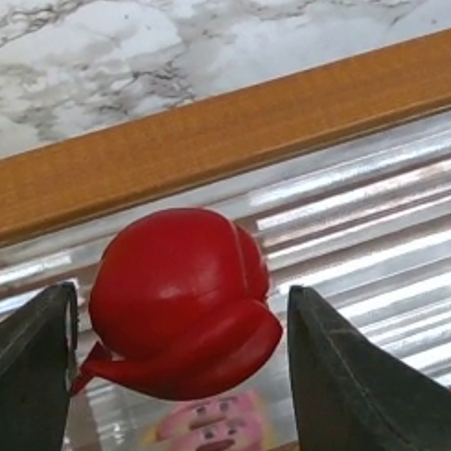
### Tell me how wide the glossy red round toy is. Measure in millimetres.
33 millimetres

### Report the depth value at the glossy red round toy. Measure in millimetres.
122 millimetres

